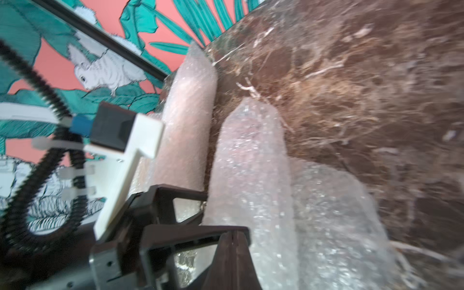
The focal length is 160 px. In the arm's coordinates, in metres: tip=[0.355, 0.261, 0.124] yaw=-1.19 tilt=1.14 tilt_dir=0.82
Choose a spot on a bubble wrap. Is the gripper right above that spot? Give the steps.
Bubble wrap: at (345, 254)
Where the gripper would land: (274, 242)
Gap right in the picture ~ 0.035 m
Gap up in the picture ~ -0.007 m
Picture right, in the arm's axes = (cos(yaw), sin(yaw)) = (cos(-1.19), sin(-1.19)) = (0.372, -0.928)
Picture up, in the arm's axes = (-sin(yaw), cos(yaw)) = (0.928, 0.372)
Move = gap right * picture right + gap up * picture up = 0.035 * (0.372, -0.928) + (-0.007) * (0.928, 0.372) = (0.007, -0.035) m
New position = tip + move = (0.355, 0.261) + (0.007, -0.035) = (0.362, 0.226) m
Length of the move = sqrt(0.007**2 + (-0.035)**2) = 0.036 m
Lined up (within 0.02 m)? 0.036 >= 0.02, so no
